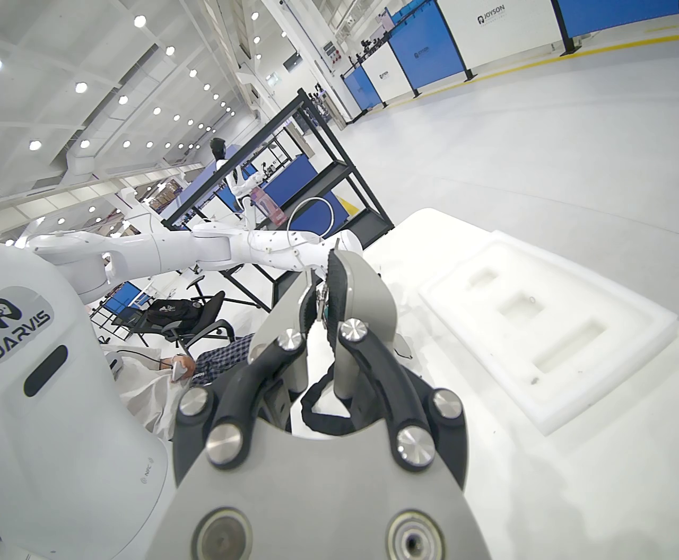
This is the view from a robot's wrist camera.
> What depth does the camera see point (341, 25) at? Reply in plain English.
Seen from the camera, point (341, 25) lies at a depth of 196.2 inches.
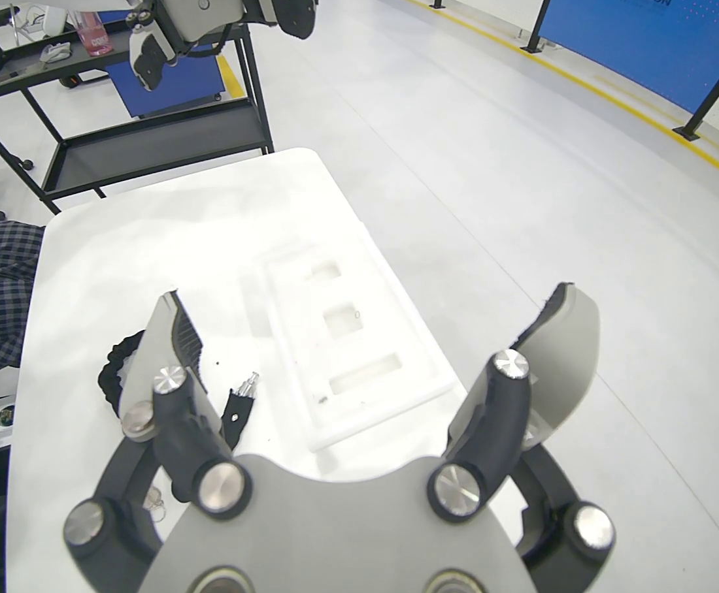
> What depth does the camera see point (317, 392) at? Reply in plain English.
Seen from the camera, point (317, 392) lies at a depth of 16.0 inches.
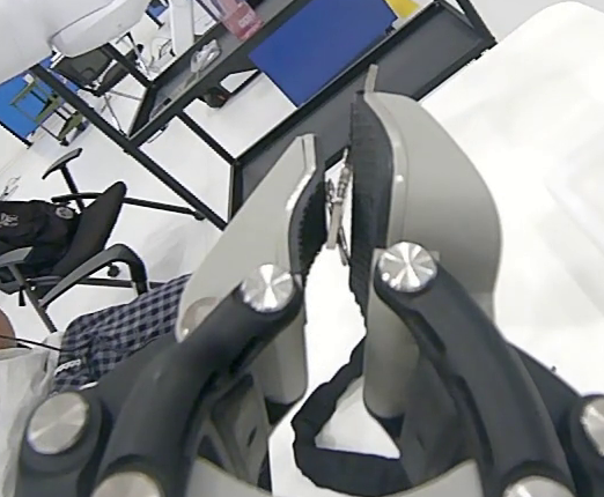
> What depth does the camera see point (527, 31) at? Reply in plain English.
Seen from the camera, point (527, 31) lies at a depth of 28.0 inches.
